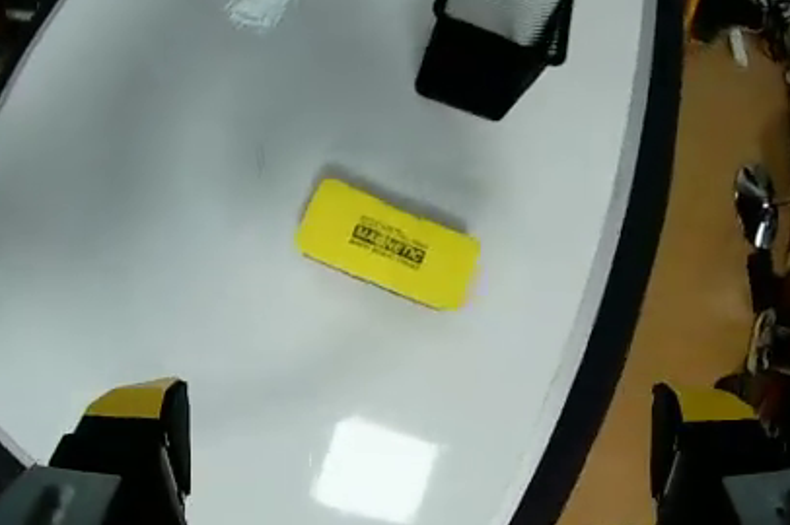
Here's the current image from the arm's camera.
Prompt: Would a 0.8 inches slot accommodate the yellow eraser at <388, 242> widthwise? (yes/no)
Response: No.

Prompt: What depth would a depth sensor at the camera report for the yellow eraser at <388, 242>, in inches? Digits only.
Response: 10

